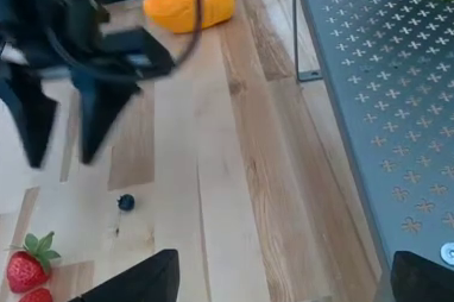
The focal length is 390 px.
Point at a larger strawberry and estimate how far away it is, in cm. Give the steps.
Pixel: (29, 268)
Edges: (16, 292), (45, 237)
Size in pixels = √((45 - 16)² + (292 - 237)²) = 62 px
True size ≈ 4.8 cm
Distance from the camera = focal length · true size / size in pixels = 390 · 4.8 / 62 = 30.2 cm
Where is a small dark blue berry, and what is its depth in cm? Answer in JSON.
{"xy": [126, 202], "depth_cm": 35.6}
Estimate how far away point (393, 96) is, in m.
0.20
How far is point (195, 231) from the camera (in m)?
0.33
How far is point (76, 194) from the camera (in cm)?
37.5
